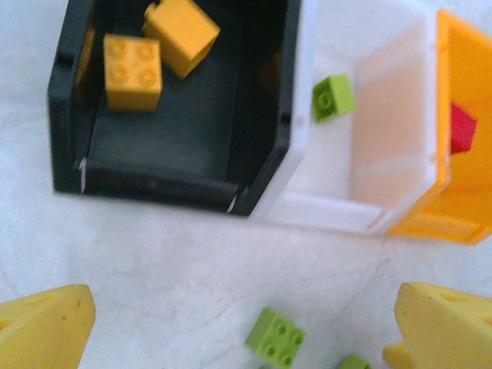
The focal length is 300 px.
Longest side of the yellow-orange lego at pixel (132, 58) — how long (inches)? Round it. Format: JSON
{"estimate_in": 2}
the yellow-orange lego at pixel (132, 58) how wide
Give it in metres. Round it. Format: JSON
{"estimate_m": 0.03}
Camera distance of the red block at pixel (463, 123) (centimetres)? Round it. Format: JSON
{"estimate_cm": 25}
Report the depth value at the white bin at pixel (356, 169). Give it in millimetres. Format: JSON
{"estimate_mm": 277}
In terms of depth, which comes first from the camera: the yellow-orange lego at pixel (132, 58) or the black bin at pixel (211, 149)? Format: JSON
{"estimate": "yellow-orange lego"}
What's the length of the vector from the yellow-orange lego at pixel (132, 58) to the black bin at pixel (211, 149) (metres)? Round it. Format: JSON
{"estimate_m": 0.08}
